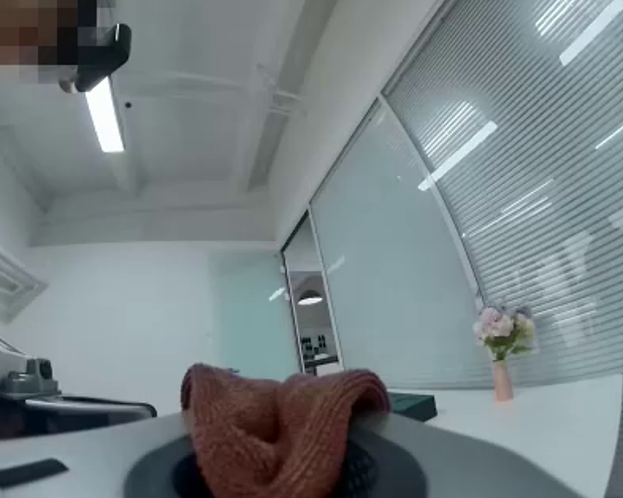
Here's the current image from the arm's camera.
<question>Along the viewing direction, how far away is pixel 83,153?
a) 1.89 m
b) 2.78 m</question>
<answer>a</answer>
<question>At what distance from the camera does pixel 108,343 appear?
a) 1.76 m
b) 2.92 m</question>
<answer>a</answer>
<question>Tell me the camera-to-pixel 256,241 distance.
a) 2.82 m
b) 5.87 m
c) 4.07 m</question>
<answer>a</answer>
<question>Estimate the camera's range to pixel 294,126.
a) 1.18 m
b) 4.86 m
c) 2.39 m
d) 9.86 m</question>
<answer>c</answer>
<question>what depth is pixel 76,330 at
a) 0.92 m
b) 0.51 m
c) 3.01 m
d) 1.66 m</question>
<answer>d</answer>
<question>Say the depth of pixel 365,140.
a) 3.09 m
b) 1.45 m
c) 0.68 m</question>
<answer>b</answer>
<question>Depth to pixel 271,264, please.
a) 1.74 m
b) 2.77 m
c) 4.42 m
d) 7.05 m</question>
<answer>b</answer>
